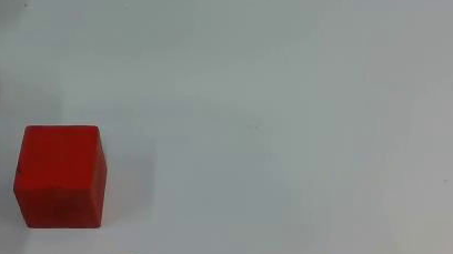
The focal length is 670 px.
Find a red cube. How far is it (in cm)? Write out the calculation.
Pixel: (60, 178)
Edges: (60, 127), (60, 226)
Apparent size = 226 − 127 = 99 px
Actual size ≈ 6.6 cm
Distance from the camera = focal length × actual size / apparent size = 670 × 6.6 / 99 = 44.7 cm
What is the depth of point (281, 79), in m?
0.52
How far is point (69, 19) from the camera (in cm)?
57.7
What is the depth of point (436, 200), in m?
0.45
